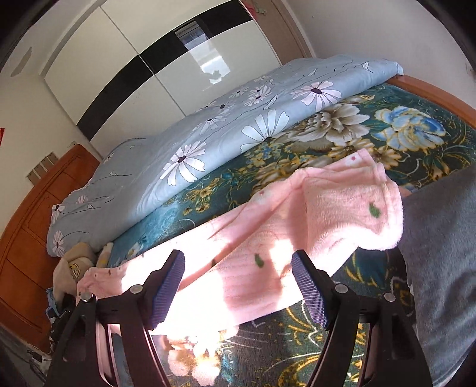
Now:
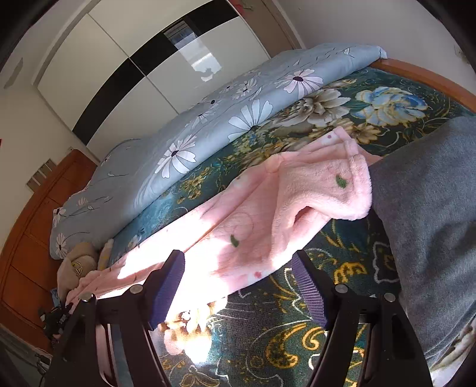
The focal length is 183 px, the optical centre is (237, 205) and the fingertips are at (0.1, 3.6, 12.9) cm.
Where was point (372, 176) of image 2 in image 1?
[404, 210]
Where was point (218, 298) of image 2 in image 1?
[230, 326]
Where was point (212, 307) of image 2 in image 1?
[223, 333]
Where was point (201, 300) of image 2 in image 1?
[212, 327]
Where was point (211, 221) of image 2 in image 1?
[230, 238]
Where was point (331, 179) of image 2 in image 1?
[364, 207]
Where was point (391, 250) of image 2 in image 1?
[410, 290]
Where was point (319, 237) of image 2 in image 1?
[340, 270]
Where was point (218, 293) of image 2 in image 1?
[231, 321]
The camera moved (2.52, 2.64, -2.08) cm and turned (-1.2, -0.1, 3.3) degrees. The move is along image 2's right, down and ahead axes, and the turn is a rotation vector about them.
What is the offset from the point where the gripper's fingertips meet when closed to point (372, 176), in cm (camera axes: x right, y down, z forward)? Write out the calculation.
Same point in image 1: (404, 210)
Lens distortion: too large to triangulate
Depth ≈ 13.6 cm
Right of the camera ≈ 12.7 cm
Down from the camera ≈ -2.7 cm
From the fingertips = (right, down, depth) − fingertips = (12.7, -2.7, 13.6) − (0.1, 3.6, 12.9) = (12.6, -6.3, 0.7) cm
Is that point where the fingertips would close? no
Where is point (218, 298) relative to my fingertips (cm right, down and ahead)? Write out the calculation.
Same point in image 1: (230, 326)
Lens distortion: too large to triangulate
Depth ≈ 22.3 cm
Right of the camera ≈ -2.5 cm
Down from the camera ≈ 12.5 cm
From the fingertips = (right, down, depth) − fingertips = (-2.5, 12.5, 22.3) − (0.1, 3.6, 12.9) = (-2.6, 8.9, 9.4) cm
Is that point where the fingertips would close? no
